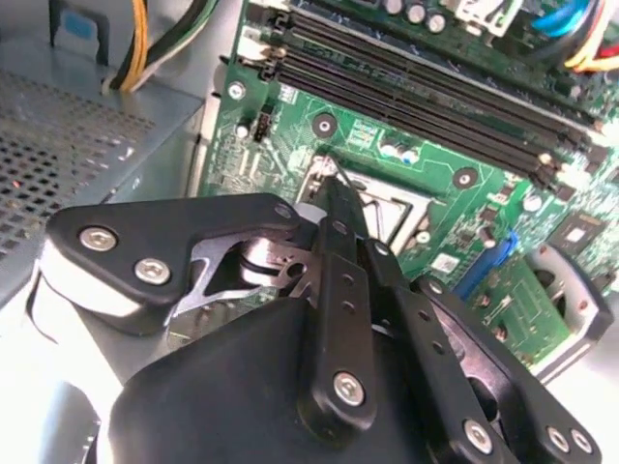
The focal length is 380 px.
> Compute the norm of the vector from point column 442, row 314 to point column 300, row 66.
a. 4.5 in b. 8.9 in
a
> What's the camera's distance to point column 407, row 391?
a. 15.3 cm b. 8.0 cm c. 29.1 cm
b
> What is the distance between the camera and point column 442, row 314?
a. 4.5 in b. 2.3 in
a
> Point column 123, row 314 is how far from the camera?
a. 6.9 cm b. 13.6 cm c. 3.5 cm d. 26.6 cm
a
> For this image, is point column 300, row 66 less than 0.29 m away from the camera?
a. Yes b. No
a
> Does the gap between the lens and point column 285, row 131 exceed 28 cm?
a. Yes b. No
b
